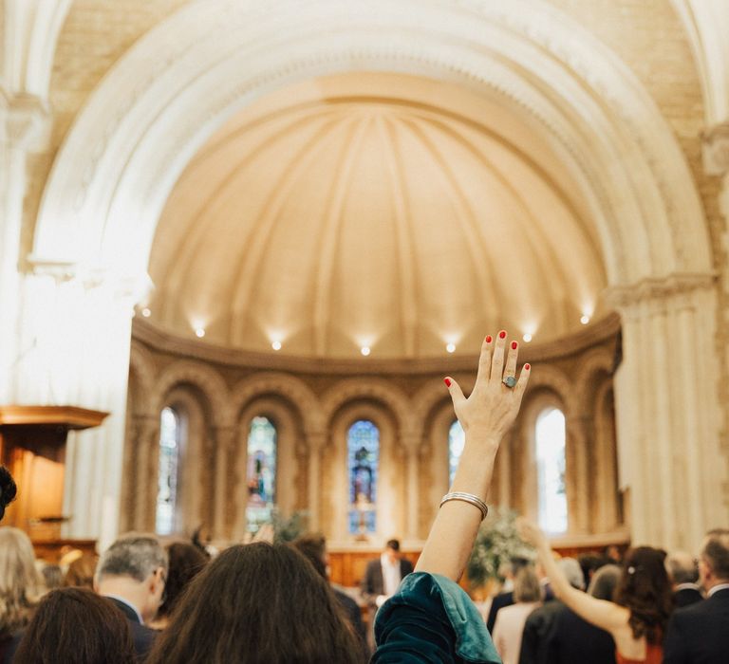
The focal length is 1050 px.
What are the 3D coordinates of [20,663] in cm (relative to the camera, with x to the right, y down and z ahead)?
(-66, 64, 202)

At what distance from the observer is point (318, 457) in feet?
64.2

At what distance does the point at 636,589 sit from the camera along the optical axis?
13.8 ft

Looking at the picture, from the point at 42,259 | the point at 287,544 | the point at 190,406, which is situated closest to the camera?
the point at 287,544

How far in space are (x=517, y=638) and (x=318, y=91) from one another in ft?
38.8

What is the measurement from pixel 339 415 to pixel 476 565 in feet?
15.3

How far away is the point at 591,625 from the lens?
4.76 m

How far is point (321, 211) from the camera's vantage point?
61.9ft

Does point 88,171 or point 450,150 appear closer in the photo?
point 88,171

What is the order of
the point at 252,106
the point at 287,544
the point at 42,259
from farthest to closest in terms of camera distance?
the point at 252,106, the point at 42,259, the point at 287,544

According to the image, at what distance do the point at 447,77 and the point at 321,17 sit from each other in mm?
1754

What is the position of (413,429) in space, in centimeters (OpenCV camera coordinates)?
(92, 183, 1977)

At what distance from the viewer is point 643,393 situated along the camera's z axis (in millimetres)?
11758

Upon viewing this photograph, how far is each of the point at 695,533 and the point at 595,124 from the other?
4.80m

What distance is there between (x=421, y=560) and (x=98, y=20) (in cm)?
1164

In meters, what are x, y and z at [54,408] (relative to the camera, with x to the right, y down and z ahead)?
(-2.77, 0.68, 9.38)

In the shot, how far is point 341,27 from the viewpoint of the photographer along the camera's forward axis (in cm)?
1270

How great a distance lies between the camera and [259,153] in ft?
57.7

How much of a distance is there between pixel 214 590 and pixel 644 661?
3.31 meters

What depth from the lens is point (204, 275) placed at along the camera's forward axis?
18531mm

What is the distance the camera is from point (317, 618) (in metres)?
1.39

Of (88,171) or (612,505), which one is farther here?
(612,505)

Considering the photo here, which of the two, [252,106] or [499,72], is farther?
[252,106]
